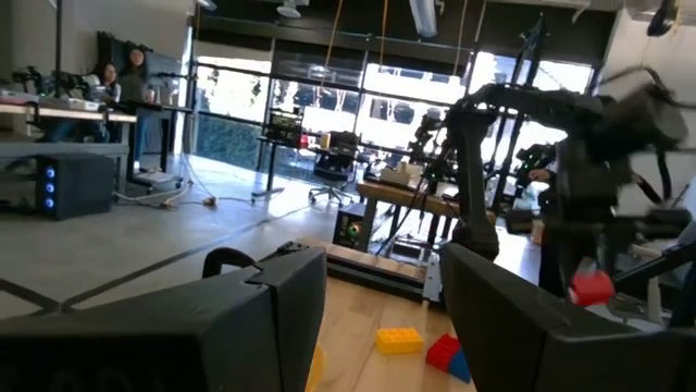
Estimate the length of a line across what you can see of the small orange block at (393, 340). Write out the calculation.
Physical span: about 6.9 cm
Endpoints: (376, 342), (422, 339)
Apparent span = sqrt((422 - 376)^2 + (342 - 339)^2) = 46 px
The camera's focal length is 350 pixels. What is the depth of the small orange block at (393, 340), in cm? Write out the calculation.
Depth = focal length * physical span / apparent span = 350 * 6.9 / 46 = 52.5 cm
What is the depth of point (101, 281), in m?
1.999
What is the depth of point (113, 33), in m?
3.869
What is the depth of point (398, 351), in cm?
50.2
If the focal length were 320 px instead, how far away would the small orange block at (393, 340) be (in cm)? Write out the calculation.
Depth = focal length * physical span / apparent span = 320 * 6.9 / 46 = 48.0 cm
